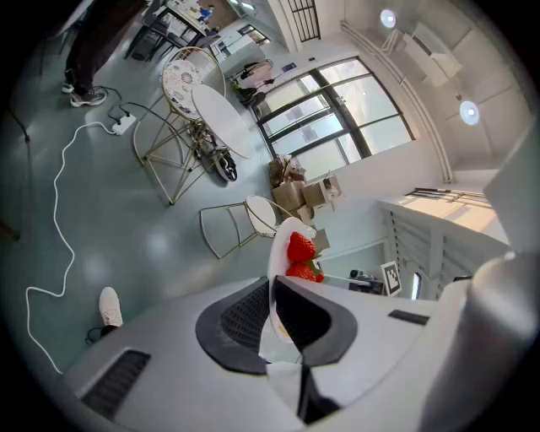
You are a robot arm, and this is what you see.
Please compare point 302,196 and point 320,191 and say which is nearer to the camera.
1: point 320,191 2: point 302,196
1: point 320,191
For this image, determine the depth of point 302,265.
1: 71 mm 2: 138 mm 3: 269 mm
2: 138 mm
Based on this photo, what's the distance between point 190,145 and point 302,265?
1: 2416 mm 2: 3886 mm 3: 1502 mm
3: 1502 mm
Please report how much more distance separates the camera from point 357,186 than from point 190,145.
1: 444 mm 2: 1893 mm 3: 215 mm 4: 917 mm
2: 1893 mm
